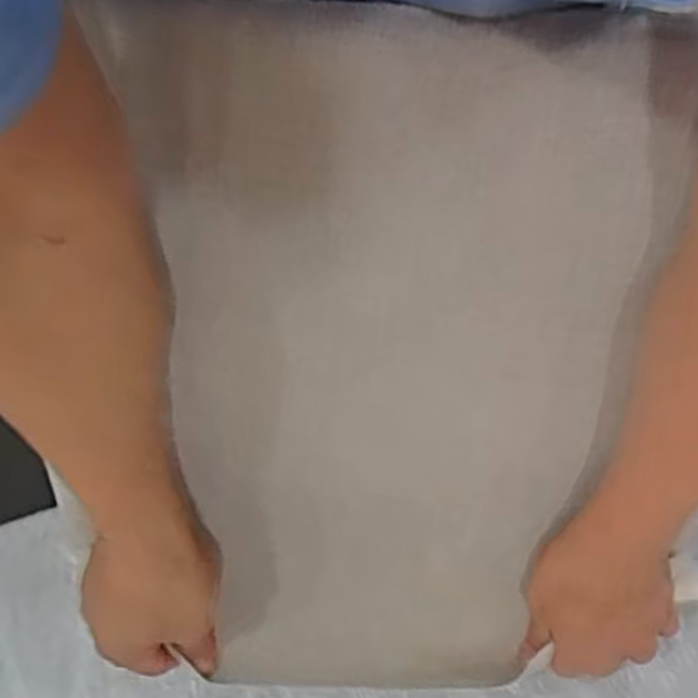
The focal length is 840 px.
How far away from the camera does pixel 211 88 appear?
0.394 m

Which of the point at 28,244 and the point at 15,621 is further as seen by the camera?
the point at 15,621

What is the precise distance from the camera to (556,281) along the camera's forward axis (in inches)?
17.04

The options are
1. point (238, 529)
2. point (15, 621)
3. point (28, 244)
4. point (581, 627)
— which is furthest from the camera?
point (15, 621)

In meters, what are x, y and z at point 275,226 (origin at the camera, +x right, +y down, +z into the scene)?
(-0.036, -0.061, 0.432)

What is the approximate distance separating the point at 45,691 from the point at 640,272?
50.1 centimetres

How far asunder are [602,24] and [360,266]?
0.531ft

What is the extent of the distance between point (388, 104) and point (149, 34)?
0.352 ft

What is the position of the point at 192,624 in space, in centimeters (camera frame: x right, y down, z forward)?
(-9.8, 17.5, 53.2)

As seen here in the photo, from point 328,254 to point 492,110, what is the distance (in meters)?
0.110

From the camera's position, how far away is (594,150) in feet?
1.283

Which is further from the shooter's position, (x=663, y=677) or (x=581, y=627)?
(x=663, y=677)

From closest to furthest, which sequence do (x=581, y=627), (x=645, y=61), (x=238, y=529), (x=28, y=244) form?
(x=28, y=244)
(x=645, y=61)
(x=581, y=627)
(x=238, y=529)

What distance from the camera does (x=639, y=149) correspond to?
387 millimetres

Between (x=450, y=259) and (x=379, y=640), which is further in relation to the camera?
(x=379, y=640)

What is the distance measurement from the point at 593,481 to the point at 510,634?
0.137m

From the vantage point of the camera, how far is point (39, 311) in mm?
353

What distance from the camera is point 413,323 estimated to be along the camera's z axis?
45.6cm

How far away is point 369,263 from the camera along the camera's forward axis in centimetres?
43.7

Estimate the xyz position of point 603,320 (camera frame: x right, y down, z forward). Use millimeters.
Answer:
(138, -16, 443)

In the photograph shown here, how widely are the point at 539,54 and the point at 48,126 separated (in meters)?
0.206

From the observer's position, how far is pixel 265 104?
39.7 centimetres

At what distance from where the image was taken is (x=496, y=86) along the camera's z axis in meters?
0.380
